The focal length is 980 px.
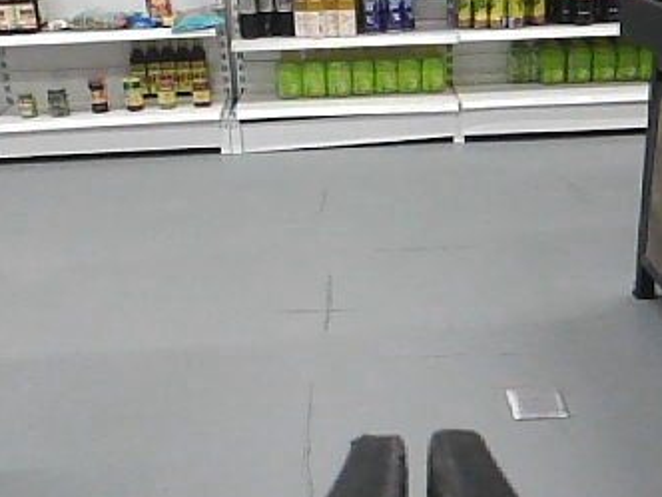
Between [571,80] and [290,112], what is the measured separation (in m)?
1.206

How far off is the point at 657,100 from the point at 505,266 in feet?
2.260

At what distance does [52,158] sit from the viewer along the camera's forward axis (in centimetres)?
407.3

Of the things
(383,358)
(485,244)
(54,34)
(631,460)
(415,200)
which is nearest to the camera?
(631,460)

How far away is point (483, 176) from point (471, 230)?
1.872ft

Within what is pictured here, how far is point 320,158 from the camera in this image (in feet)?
12.729

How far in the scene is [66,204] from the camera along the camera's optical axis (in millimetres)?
3510

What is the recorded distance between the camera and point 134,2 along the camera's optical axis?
4197mm

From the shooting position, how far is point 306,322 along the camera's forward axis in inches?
97.71

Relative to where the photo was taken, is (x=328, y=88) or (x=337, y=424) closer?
(x=337, y=424)

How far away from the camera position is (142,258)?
2968 millimetres

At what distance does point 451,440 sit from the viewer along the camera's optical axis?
0.116 meters

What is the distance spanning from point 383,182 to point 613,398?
1680 mm

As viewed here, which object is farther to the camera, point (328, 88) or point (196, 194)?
point (328, 88)

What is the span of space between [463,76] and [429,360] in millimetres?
2262

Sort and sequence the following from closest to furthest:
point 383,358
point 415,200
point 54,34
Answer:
point 383,358, point 415,200, point 54,34

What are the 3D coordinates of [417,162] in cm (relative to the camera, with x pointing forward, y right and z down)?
(377.6, 33.0, -33.1)

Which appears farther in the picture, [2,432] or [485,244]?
[485,244]

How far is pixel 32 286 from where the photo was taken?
281.7 cm

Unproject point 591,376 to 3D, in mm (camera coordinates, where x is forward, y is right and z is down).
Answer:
(2117, 565, 279)

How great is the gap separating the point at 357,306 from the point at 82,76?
2.201 metres

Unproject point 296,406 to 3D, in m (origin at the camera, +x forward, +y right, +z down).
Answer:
(2.092, -0.074, 0.333)

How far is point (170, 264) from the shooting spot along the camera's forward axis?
290.3 centimetres
